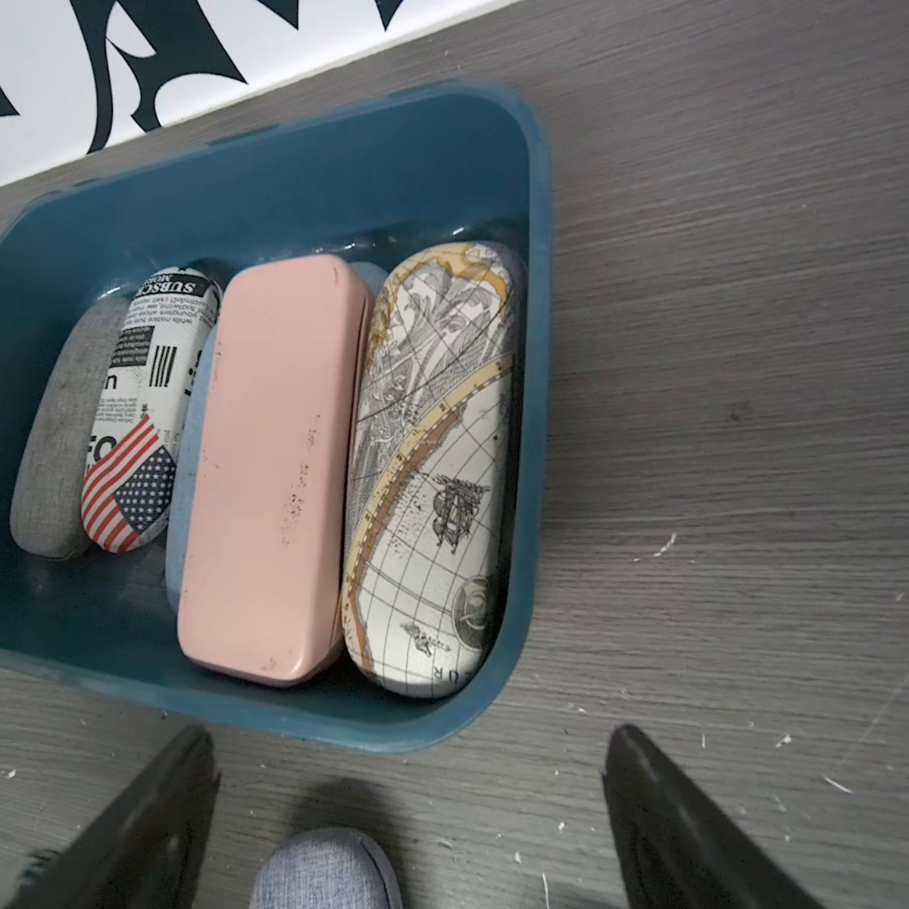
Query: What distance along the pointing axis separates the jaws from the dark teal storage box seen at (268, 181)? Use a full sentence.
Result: Moving straight along its axis, the tool tip reaches the level of the dark teal storage box after 24.0 centimetres.
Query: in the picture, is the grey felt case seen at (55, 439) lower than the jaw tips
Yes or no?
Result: No.
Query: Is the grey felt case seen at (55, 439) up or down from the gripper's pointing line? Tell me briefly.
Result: Move the gripper down.
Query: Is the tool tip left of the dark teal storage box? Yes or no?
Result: No
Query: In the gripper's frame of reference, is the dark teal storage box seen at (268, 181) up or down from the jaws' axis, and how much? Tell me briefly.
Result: You'd move 9.0 centimetres up.
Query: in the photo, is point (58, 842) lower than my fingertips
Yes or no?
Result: Yes.
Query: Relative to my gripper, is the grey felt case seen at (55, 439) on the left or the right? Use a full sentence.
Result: From the hand's current position, the grey felt case is to the left.
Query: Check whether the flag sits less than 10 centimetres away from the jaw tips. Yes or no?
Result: No
